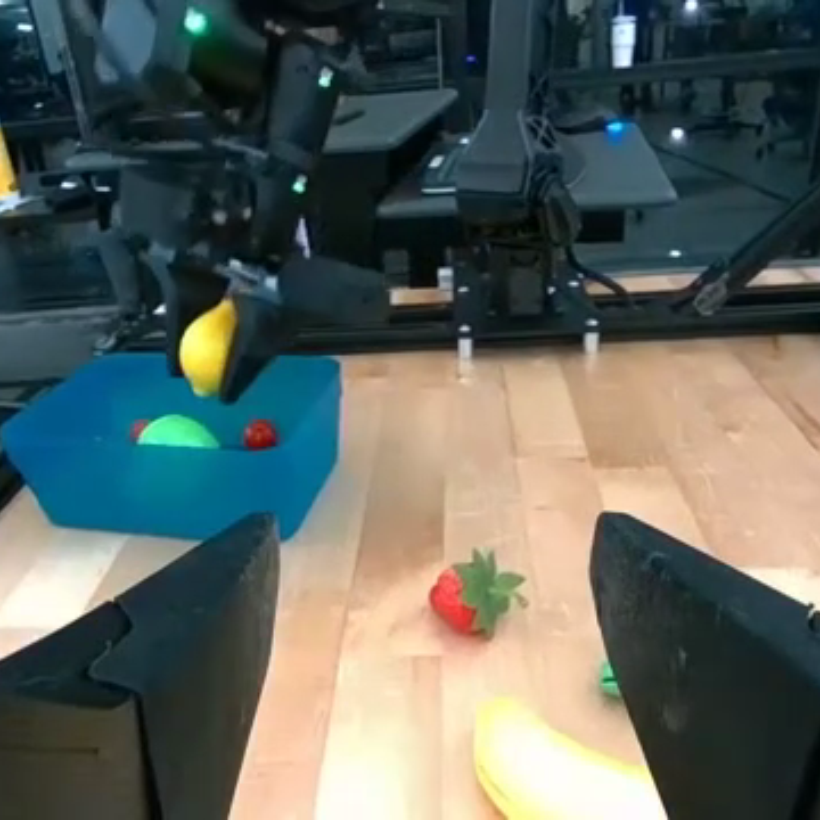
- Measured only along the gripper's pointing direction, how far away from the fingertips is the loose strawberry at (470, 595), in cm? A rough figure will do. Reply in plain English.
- Projected onto the approach axis, the distance from the fingertips to the loose strawberry at (470, 595) comes to 19 centimetres.
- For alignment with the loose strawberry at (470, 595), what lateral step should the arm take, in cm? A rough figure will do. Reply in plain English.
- I need to move sideways to line up with the loose strawberry at (470, 595), and the move is 3 centimetres to the right.
